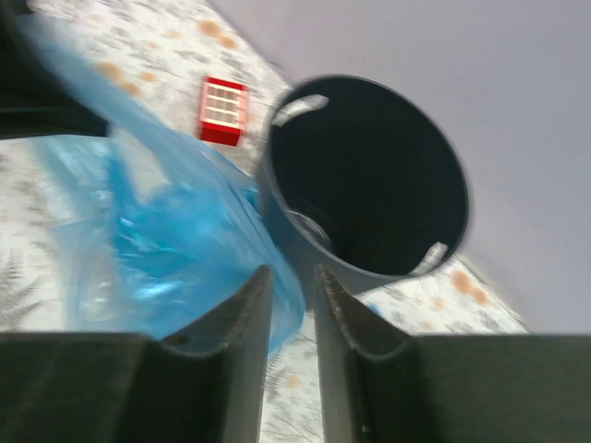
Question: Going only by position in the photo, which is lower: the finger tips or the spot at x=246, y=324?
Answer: The spot at x=246, y=324 is lower in the photo.

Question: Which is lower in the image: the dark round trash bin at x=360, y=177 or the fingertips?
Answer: The fingertips are lower in the image.

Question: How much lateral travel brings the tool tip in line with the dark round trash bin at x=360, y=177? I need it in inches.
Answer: For the dark round trash bin at x=360, y=177: 3.0 in right.

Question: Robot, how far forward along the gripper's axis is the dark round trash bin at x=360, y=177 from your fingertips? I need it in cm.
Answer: About 24.2 cm along the axis.

